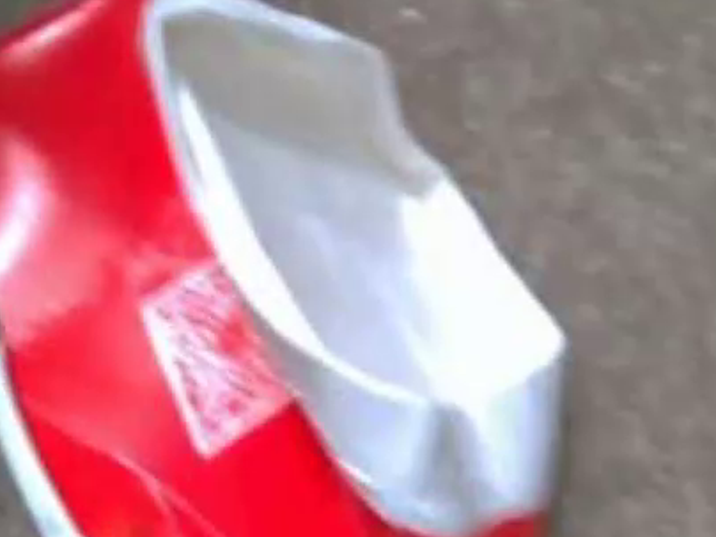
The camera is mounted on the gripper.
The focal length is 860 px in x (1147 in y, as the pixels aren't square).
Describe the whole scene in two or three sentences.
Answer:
A crumpled, shiny red object with a white recessed end lies on a plain grey-brown surface. A pale, diamond-like patch of markings is on its red side. The picture is a blurry close-up, and the object runs past the left edge of the view.
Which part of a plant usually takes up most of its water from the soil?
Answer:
The roots
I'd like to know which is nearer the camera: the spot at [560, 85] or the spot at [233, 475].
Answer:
The spot at [233, 475]
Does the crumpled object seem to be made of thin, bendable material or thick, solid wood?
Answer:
It seems to be made of a thin, bendable material.
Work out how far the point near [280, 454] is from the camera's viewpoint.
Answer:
6.6 inches
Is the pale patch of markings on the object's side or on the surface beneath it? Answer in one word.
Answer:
Side
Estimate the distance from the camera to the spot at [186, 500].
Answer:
6.6 inches
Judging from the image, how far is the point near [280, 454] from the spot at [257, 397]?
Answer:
0.4 inches
